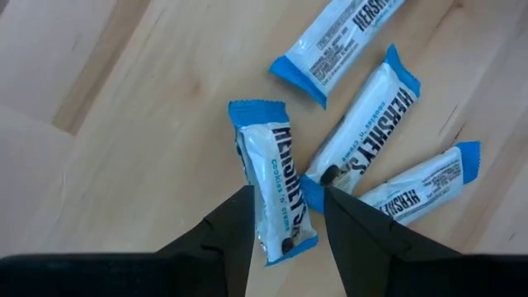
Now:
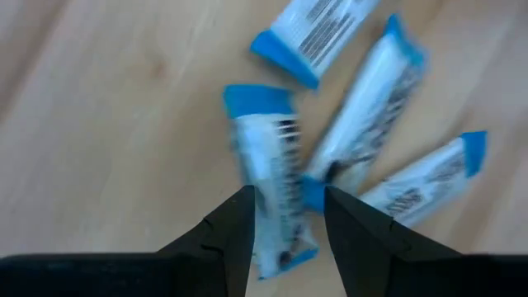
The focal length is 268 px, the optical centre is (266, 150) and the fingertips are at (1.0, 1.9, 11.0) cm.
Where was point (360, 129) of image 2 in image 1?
[358, 140]
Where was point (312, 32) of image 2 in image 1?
[321, 57]
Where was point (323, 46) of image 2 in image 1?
[330, 69]
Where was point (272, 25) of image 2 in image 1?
[288, 52]
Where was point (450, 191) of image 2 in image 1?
[447, 194]
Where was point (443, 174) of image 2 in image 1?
[439, 179]
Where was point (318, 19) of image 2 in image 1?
[327, 45]
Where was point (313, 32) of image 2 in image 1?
[321, 57]
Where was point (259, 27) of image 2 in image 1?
[278, 52]
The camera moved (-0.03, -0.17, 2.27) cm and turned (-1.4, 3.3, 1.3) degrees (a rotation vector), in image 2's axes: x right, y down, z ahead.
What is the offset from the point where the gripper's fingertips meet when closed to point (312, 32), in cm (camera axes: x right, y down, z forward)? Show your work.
Match in image 1: (321, 57)
Lens distortion: small
Without the rotation = (321, 57) rotated by (1.4, -3.3, -1.3) degrees = (303, 50)
Shift in y = 50 - 32 = 18 px
Pixels from centre = 50 - 150 = -100 px
Depth = (focal length * move down - pixels from centre * move ahead) / shift = (268 * (-0.17) - (-100) * 2.27) / 18 = (-45.56 - (-227)) / 18 = 181.44 / 18 = 10.1 cm
Right of the camera = (x - centre x) * depth / focal length = (312 - 266) * 10.1 / 268 = 1.7 cm
Down from the camera = (y - centre y) * depth / focal length = (32 - 150) * 10.1 / 268 = -4.4 cm
Offset = (right, down, depth) - fingertips = (1.7, -4.4, 10.1) - (1.0, 1.9, 11.0) = (0.7, -6.3, -0.9) cm
Between the fingers? no
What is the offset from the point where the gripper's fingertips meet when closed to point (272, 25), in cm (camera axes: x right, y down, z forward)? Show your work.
Match in image 1: (288, 52)
Lens distortion: small
Without the rotation = (288, 52) rotated by (1.4, -3.3, -1.3) degrees = (270, 44)
Shift in y = 44 - 25 = 19 px
Pixels from centre = 44 - 150 = -106 px
Depth = (focal length * move down - pixels from centre * move ahead) / shift = (268 * (-0.17) - (-106) * 2.27) / 19 = (-45.56 - (-240.62)) / 19 = 195.06 / 19 = 10.3 cm
Right of the camera = (x - centre x) * depth / focal length = (272 - 266) * 10.3 / 268 = 0.2 cm
Down from the camera = (y - centre y) * depth / focal length = (25 - 150) * 10.3 / 268 = -4.8 cm
Offset = (right, down, depth) - fingertips = (0.2, -4.8, 10.3) - (1.0, 1.9, 11.0) = (-0.8, -6.7, -0.7) cm
Between the fingers? no
